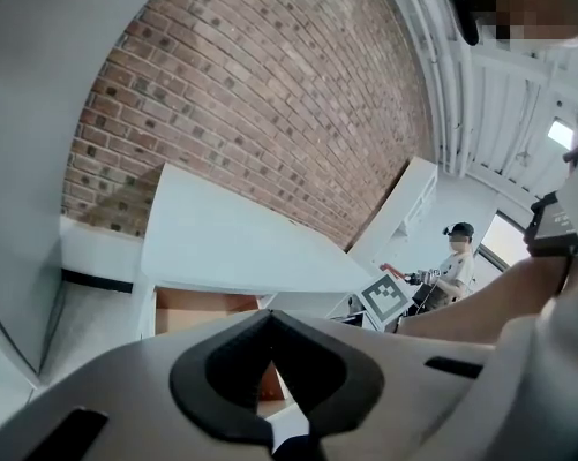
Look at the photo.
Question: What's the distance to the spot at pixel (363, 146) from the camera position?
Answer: Estimated at 1.177 meters.

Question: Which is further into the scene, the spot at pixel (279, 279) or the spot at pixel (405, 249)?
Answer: The spot at pixel (405, 249) is the farther one.

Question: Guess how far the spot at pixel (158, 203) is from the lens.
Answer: Roughly 0.320 meters.

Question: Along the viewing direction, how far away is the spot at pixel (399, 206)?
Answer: The camera is 1.600 meters from the spot at pixel (399, 206).

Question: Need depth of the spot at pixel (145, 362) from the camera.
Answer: That's 0.044 meters.

